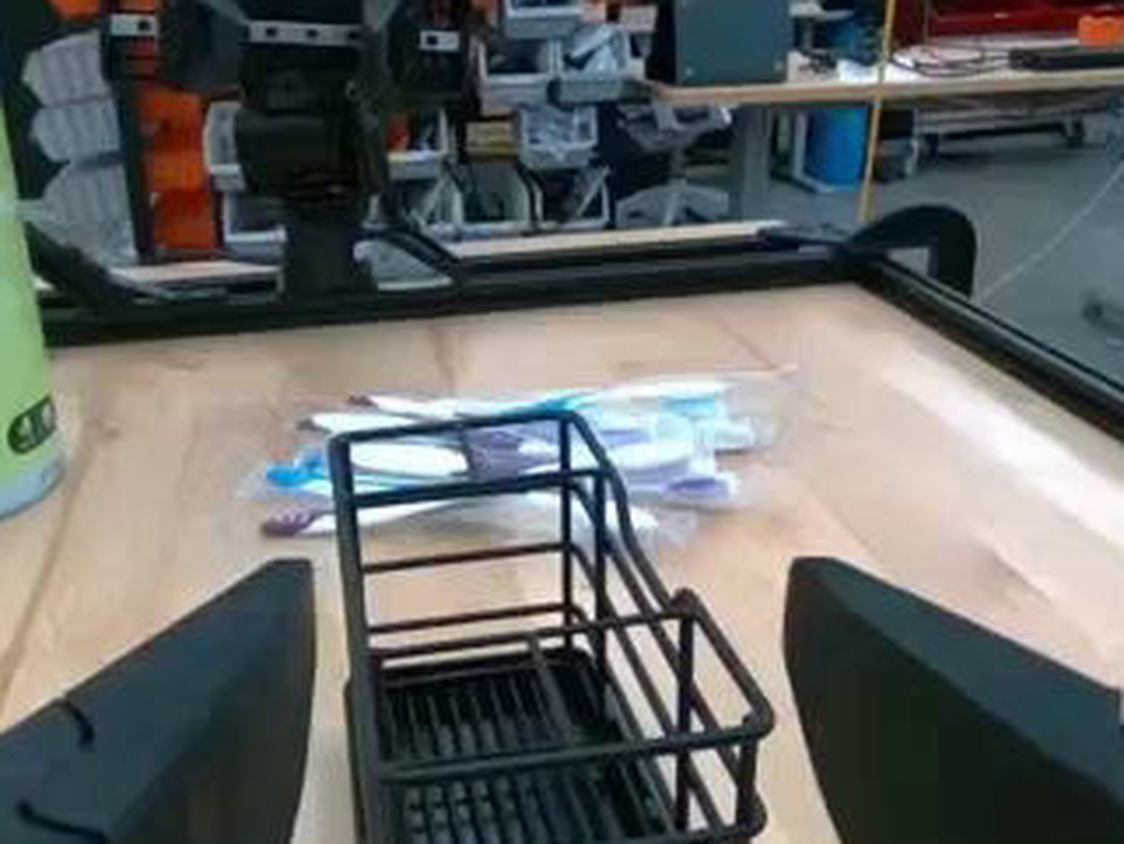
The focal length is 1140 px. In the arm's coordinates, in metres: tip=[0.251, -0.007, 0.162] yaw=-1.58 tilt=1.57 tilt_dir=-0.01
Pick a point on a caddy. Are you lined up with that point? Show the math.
Caddy: pixel (523, 698)
Spot straight below the gripper: below the image
Error right in the image ≈ 0.008 m
Error up in the image ≈ 0.220 m
Image right, in the arm's axes = (cos(yaw), sin(yaw)) = (cos(-1.58), sin(-1.58)) = (-0.009, -1.000)
Image up, in the arm's axes = (-sin(yaw), cos(yaw)) = (1.000, -0.009)
Move = error right × image right + error up × image up = 0.008 × (-0.009, -1.000) + 0.220 × (1.000, -0.009) = (0.220, -0.010) m
New position = tip + move = (0.251, -0.007) + (0.220, -0.010) = (0.471, -0.017) m
Length of the move = √(0.220² + (-0.010)²) = 0.220 m
Lined up (within 0.02 m)? 0.220 ≥ 0.02, so no
